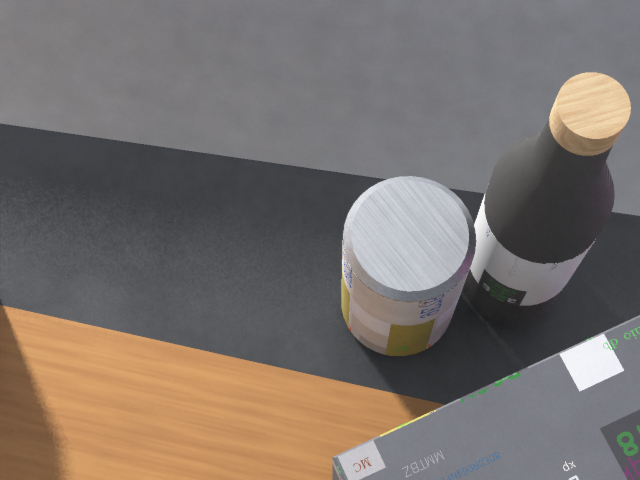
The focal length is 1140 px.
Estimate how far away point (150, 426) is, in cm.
65.5
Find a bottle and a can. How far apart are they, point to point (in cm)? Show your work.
Bottle: pixel (547, 203), depth ≈ 52.0 cm
Can: pixel (404, 264), depth ≈ 55.8 cm
Difference across the image ≈ 6.8 cm
Depth difference = 55.8 - 52.0 = 3.8 cm
Total distance = sqrt(difference across the image^2 + depth difference^2) = sqrt(6.8^2 + 3.8^2) = 7.8 cm
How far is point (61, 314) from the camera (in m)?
0.678
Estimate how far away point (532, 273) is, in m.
0.581
